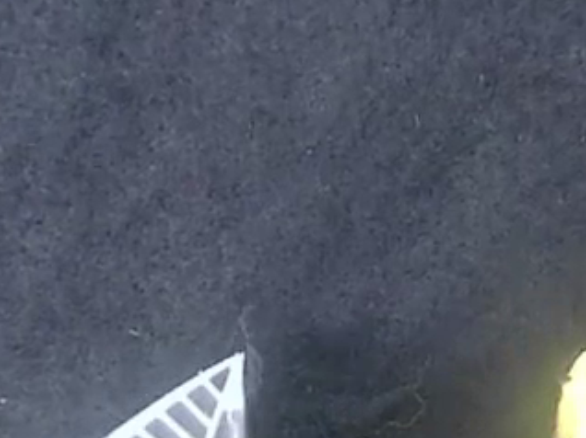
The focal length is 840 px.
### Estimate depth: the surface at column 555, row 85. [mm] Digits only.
129

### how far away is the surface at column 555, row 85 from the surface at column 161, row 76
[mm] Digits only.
61

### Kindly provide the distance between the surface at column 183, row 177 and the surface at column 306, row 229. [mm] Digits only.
20

